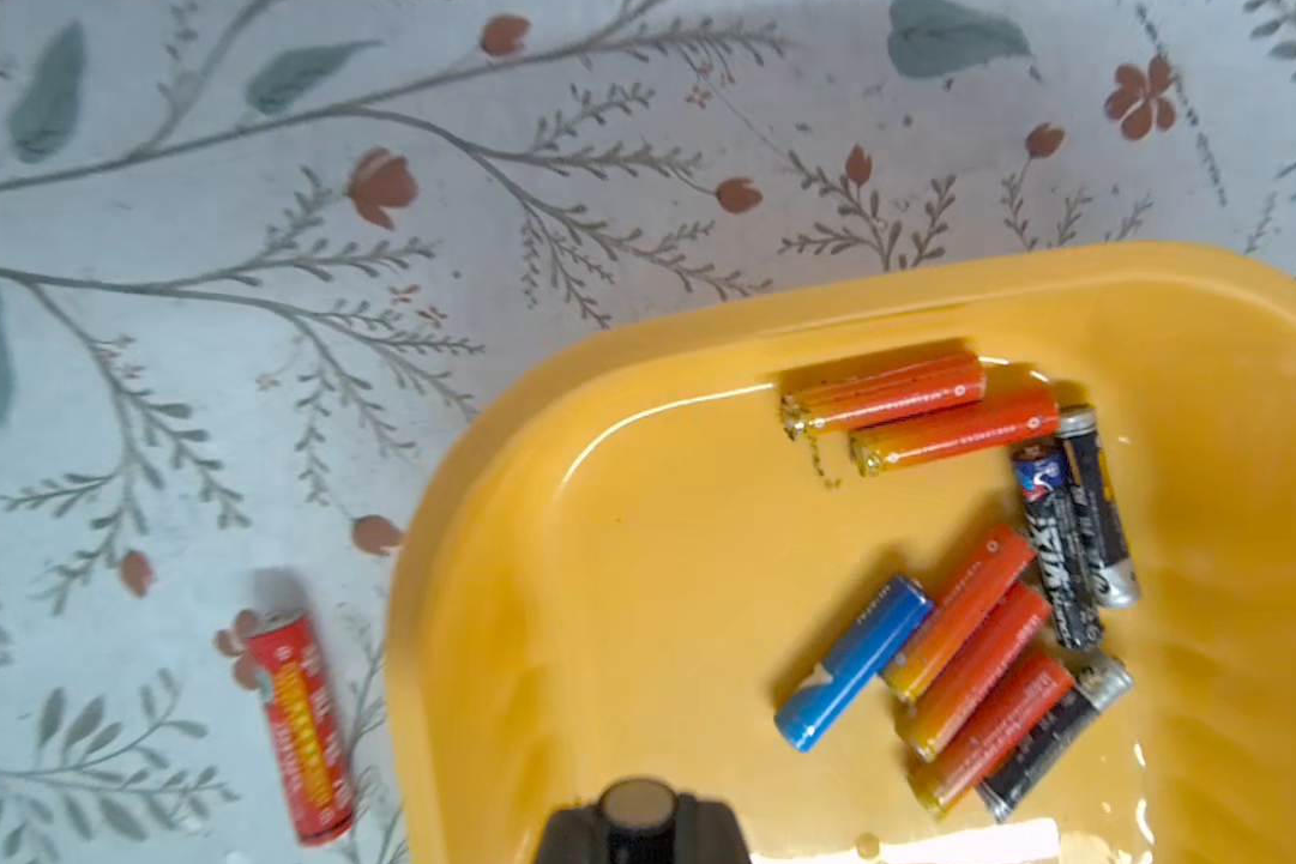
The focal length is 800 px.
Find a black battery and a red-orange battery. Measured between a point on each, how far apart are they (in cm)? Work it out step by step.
Black battery: at (1040, 466), depth ≈ 17.7 cm
Red-orange battery: at (320, 796), depth ≈ 18.3 cm
Gap across the image ≈ 17.5 cm
Depth gap = 18.3 - 17.7 = 0.6 cm
Total distance = √(gap across the image² + depth gap²) = √(17.5² + 0.6²) = 17.5 cm
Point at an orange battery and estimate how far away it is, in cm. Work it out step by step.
Pixel: (999, 561)
Edges: (894, 689), (1021, 536)
Size in pixels = √((1021 - 894)² + (689 - 536)²) = 199 px
Actual size ≈ 4.3 cm
Distance from the camera = focal length · actual size / size in pixels = 800 · 4.3 / 199 = 17.3 cm
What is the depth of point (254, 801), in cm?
19.3
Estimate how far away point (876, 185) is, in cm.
17.9
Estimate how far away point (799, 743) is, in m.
0.180
